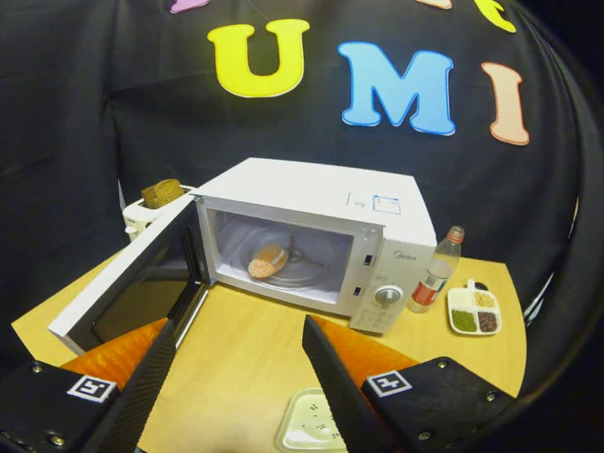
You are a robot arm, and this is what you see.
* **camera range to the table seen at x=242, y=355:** 379 millimeters
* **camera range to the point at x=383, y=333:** 427 millimeters
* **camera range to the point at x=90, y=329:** 165 millimeters
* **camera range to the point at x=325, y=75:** 601 millimeters
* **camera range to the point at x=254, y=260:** 524 millimeters
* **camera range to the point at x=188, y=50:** 595 millimeters
